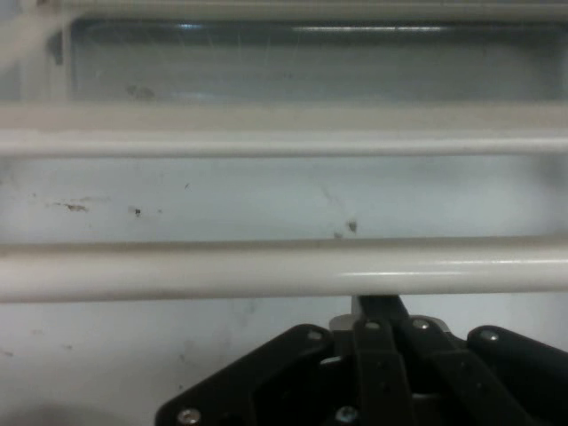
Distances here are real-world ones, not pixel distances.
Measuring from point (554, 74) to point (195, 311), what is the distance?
30.3cm

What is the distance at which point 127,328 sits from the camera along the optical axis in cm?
29.1

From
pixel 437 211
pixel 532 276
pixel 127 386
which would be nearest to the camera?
pixel 532 276

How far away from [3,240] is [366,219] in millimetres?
214

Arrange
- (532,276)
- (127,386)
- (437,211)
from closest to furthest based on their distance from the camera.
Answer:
(532,276), (127,386), (437,211)

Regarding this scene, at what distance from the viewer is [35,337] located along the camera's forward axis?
287mm

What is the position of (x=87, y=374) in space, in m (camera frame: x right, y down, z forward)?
(-0.101, 0.083, 0.279)

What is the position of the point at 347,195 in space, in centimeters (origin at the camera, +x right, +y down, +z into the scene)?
(4.0, -1.1, 33.8)

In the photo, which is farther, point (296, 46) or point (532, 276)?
point (296, 46)

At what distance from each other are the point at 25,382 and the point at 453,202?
0.263 meters

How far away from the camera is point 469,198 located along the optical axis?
339 mm

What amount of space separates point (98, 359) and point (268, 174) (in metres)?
0.147

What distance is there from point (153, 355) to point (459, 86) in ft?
0.894

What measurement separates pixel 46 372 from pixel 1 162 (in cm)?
14.1

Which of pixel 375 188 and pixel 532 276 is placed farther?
pixel 375 188

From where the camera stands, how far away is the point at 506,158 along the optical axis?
35.6 cm

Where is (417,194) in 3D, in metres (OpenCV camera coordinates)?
(0.084, -0.011, 0.340)

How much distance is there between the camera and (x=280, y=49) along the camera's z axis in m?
0.388

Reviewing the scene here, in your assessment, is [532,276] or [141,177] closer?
[532,276]

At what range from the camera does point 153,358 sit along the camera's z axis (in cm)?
28.3

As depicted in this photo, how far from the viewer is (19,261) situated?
0.177m

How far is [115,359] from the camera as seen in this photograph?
0.282 meters

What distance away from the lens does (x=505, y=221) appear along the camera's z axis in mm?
332
